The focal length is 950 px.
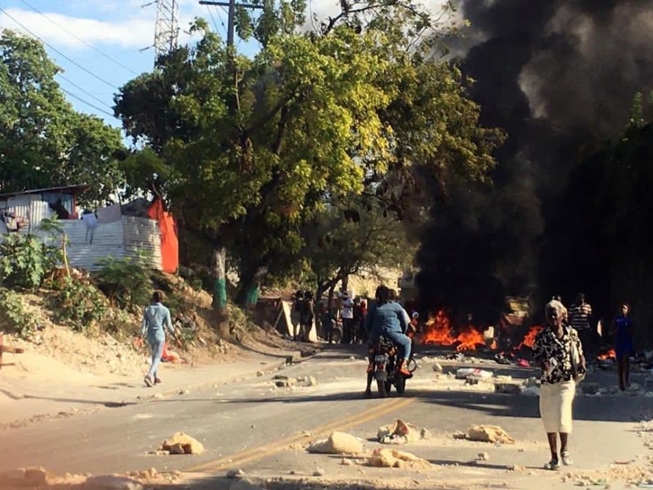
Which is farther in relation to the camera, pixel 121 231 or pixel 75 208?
pixel 75 208

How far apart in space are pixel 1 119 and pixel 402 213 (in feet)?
59.0

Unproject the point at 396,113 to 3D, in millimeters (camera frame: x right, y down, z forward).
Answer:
(2362, -4414, 31850)

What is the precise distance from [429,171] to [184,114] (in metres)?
11.0

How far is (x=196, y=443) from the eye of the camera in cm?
1008

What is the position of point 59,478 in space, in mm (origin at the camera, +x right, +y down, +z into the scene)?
(-2275, 1987, 8071)

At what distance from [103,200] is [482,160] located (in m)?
17.3

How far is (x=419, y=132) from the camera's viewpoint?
1267 inches

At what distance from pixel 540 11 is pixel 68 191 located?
20.9m

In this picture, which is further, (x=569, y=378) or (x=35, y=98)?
(x=35, y=98)

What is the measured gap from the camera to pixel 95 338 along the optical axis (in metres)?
21.2

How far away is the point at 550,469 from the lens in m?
9.30

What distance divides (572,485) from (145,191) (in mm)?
25118

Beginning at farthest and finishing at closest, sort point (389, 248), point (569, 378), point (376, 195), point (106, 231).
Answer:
1. point (389, 248)
2. point (376, 195)
3. point (106, 231)
4. point (569, 378)

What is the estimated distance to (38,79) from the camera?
42175mm

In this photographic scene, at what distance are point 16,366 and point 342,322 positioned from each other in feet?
77.9

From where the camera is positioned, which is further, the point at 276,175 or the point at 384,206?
the point at 384,206

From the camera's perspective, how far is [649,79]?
37.9 metres

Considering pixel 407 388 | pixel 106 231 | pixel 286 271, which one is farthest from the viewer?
pixel 286 271

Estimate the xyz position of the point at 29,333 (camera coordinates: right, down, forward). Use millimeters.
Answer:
(-6039, 1803, 19305)

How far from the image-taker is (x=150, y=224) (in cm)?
2944

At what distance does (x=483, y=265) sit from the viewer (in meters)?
39.3

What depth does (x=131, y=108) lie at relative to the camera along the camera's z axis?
146 feet
